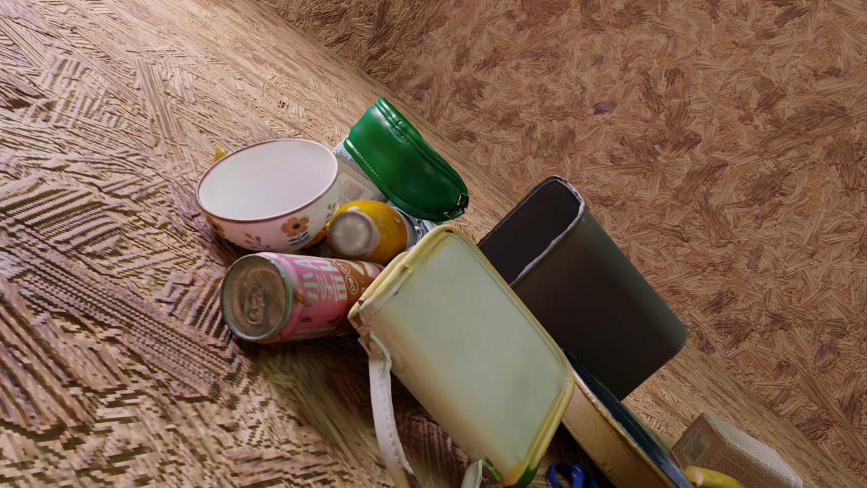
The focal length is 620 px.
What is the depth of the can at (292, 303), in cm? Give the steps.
Edge pixels: (220, 286), (359, 298)
Real size: about 10.0 cm
Apparent size = sqrt((359 - 220)^2 + (298 - 286)^2) = 140 px
Depth = focal length * real size / apparent size = 620 * 10.0 / 140 = 44.3 cm
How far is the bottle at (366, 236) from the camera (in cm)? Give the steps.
Edge pixels: (327, 232), (416, 232)
Real size: about 8.4 cm
Apparent size = 416 - 327 = 89 px
Depth = focal length * real size / apparent size = 620 * 8.4 / 89 = 58.5 cm
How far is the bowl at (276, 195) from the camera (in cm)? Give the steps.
Edge pixels: (196, 194), (339, 194)
Real size: about 11.8 cm
Apparent size = 339 - 196 = 143 px
Depth = focal length * real size / apparent size = 620 * 11.8 / 143 = 51.2 cm
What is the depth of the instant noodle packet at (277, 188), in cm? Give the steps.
Edge pixels: (198, 193), (339, 193)
Real size: about 13.8 cm
Apparent size = 339 - 198 = 141 px
Depth = focal length * real size / apparent size = 620 * 13.8 / 141 = 60.7 cm
